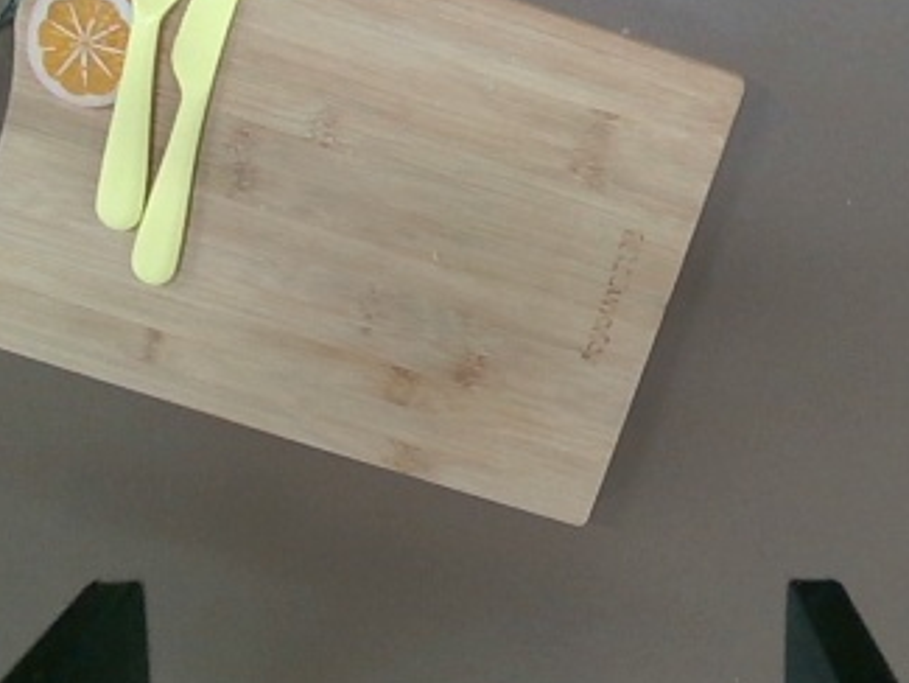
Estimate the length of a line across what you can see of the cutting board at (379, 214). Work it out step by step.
Actual size ≈ 32.4 cm
Edges: (9, 94), (663, 306)
Apparent size = √((663 - 9)² + (306 - 94)²) = 688 px
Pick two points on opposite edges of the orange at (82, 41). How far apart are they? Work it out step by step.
Actual size ≈ 4.5 cm
Edges: (30, 32), (123, 49)
Apparent size = √((123 - 30)² + (49 - 32)²) = 95 px
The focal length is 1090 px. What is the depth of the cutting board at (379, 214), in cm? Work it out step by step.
Distance = focal length · actual size / apparent size = 1090 · 32.4 / 688 = 51.3 cm
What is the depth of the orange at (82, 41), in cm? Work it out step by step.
Distance = focal length · actual size / apparent size = 1090 · 4.5 / 95 = 51.6 cm
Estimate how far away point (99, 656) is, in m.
0.135
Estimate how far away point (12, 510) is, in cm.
56.5
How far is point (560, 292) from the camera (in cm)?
52.0
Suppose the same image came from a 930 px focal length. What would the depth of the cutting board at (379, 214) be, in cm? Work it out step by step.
Distance = focal length · actual size / apparent size = 930 · 32.4 / 688 = 43.8 cm
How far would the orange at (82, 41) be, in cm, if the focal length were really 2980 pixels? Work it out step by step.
Distance = focal length · actual size / apparent size = 2980 · 4.5 / 95 = 141.2 cm
